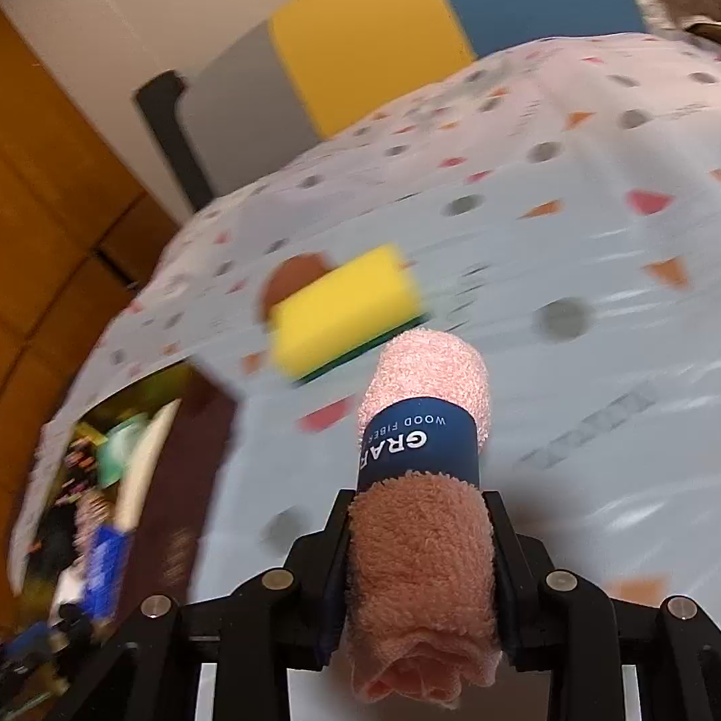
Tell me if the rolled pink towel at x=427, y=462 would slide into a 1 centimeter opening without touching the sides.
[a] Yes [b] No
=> b
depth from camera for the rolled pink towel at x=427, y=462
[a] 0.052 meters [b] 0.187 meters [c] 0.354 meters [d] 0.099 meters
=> d
